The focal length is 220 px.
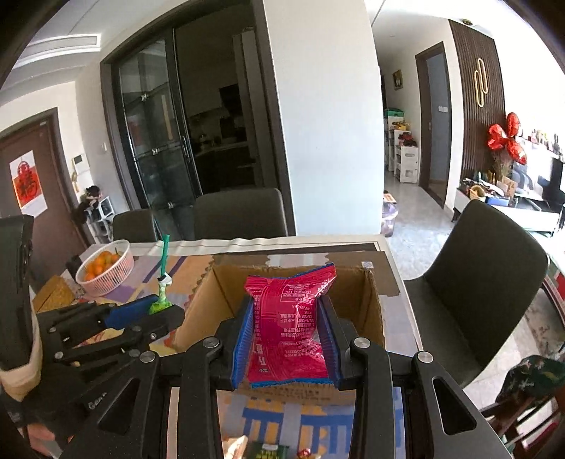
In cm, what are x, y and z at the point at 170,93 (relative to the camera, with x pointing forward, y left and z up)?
(116.5, 85.9, 111.6)

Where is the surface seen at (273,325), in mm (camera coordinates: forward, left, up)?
(112, 6, -44)

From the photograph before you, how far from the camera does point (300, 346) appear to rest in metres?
0.113

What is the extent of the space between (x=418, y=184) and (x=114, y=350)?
3733mm

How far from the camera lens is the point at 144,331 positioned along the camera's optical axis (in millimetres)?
109

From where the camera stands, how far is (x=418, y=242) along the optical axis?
1729mm

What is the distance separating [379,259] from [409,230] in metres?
1.729

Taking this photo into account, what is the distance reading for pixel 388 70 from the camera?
114.41 inches

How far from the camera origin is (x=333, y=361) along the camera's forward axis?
74 millimetres

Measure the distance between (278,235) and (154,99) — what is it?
155.7 cm

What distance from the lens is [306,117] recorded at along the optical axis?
3.574ft

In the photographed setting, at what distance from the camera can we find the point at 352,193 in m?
1.309

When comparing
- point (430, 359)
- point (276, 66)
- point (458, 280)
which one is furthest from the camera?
point (276, 66)

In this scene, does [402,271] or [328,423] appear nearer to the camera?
[328,423]

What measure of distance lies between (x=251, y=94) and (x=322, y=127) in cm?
56.3

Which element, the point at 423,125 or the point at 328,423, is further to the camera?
the point at 423,125

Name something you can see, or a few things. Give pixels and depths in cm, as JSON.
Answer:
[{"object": "lollipop", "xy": [161, 304], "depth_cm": 15.6}, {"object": "pink snack packet", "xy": [288, 325], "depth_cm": 11.2}]

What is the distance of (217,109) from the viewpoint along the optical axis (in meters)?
3.027
